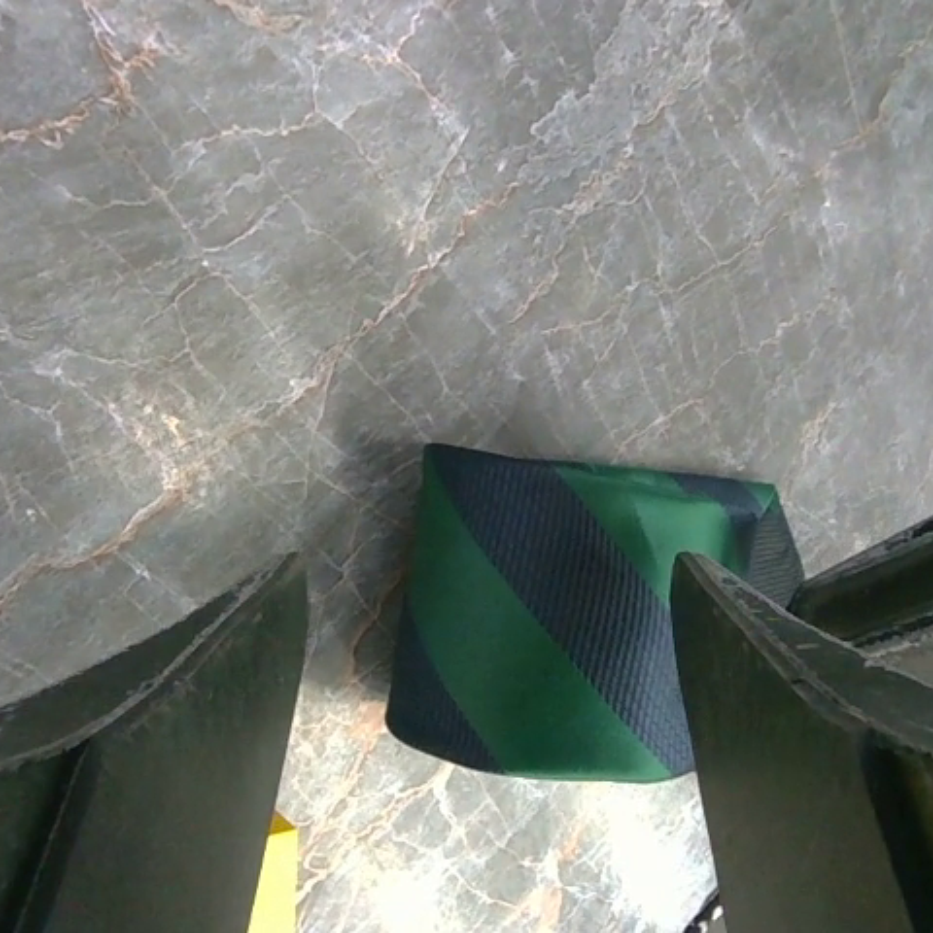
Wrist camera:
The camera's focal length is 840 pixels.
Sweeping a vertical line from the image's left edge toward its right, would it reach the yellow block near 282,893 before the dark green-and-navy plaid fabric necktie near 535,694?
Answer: yes
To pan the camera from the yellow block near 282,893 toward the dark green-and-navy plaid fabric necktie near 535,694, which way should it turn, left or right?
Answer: right
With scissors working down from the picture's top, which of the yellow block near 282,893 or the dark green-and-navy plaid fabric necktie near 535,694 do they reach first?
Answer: the dark green-and-navy plaid fabric necktie
